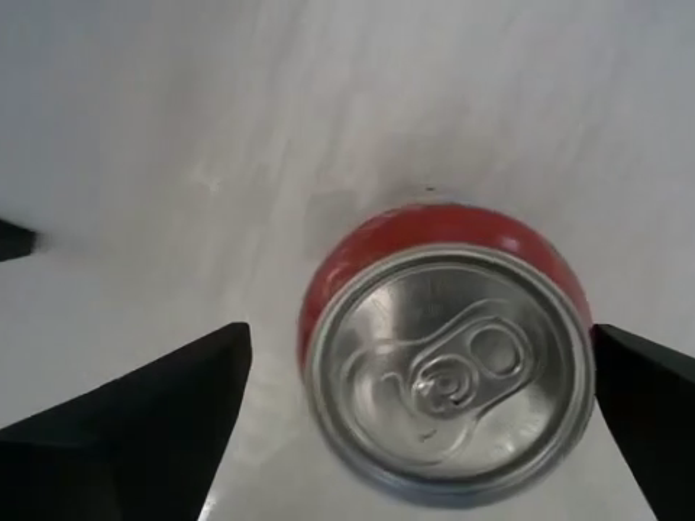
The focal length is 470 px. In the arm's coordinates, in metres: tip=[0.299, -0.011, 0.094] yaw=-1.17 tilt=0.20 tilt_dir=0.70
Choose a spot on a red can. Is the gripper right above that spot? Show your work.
Red can: pixel (446, 379)
Where the gripper would land: (402, 346)
Error right in the picture ≈ 0.009 m
Error up in the picture ≈ -0.004 m
Picture right, in the arm's axes = (cos(yaw), sin(yaw)) = (cos(-1.17), sin(-1.17)) = (0.390, -0.921)
Picture up, in the arm's axes = (-sin(yaw), cos(yaw)) = (0.921, 0.390)
Move = error right × picture right + error up × picture up = 0.009 × (0.390, -0.921) + (-0.004) × (0.921, 0.390) = (0.000, -0.010) m
Target = tip + move = (0.299, -0.011) + (0.000, -0.010) = (0.299, -0.021) m
Length of the move = √(0.000² + (-0.010)²) = 0.010 m
Lined up (within 0.02 m)? 0.010 < 0.02, so yes
